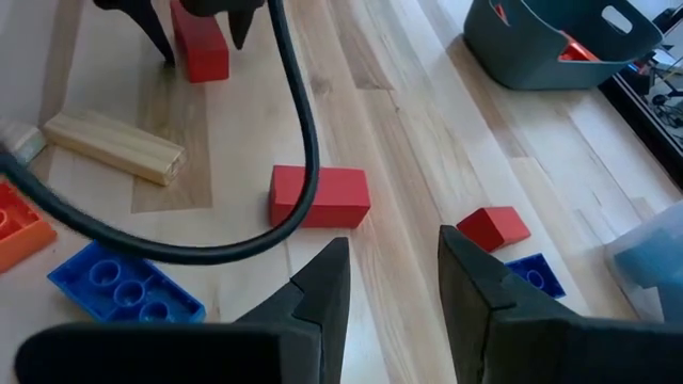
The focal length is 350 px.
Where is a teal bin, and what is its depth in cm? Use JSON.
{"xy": [555, 48], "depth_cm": 33.4}
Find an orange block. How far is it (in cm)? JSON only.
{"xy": [19, 228], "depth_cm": 16.9}
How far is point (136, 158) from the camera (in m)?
0.208
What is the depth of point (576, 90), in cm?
43.8
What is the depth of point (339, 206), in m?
0.213
